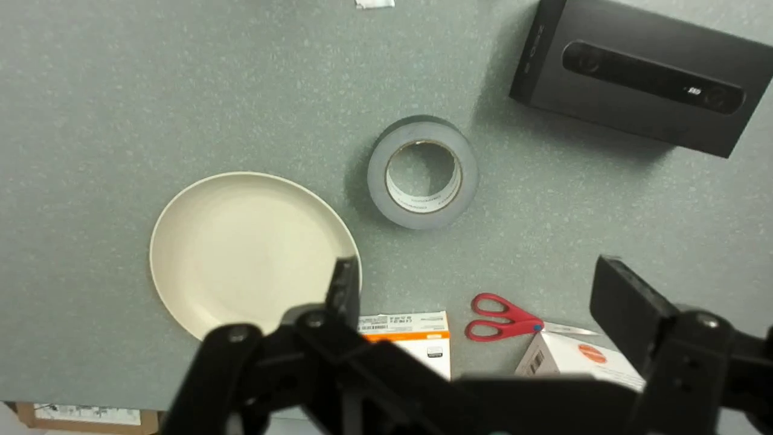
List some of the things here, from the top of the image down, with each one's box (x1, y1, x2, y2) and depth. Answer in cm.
1. black camera box: [510, 0, 773, 158], 38.7 cm
2. roll of gray tape: [368, 115, 479, 230], 47.2 cm
3. beige plate: [150, 172, 359, 339], 54.5 cm
4. red scissors: [465, 293, 598, 342], 56.6 cm
5. white box: [358, 311, 451, 379], 53.5 cm
6. white box: [516, 332, 644, 392], 52.0 cm

